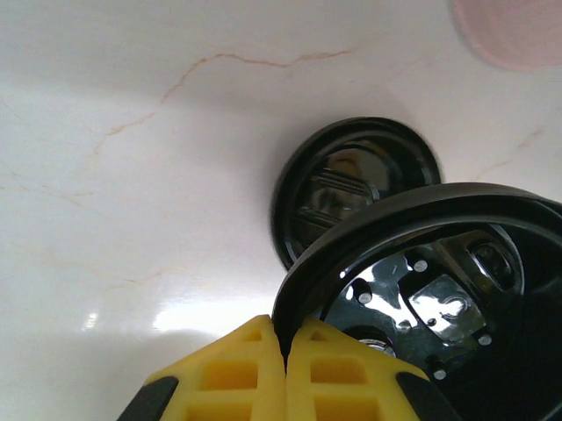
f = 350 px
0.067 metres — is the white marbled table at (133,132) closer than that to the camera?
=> nope
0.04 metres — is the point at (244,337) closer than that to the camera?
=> nope
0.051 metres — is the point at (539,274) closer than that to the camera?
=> nope
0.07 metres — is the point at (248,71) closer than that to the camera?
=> nope
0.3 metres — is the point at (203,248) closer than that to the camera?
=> yep
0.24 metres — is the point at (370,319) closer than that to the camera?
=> yep
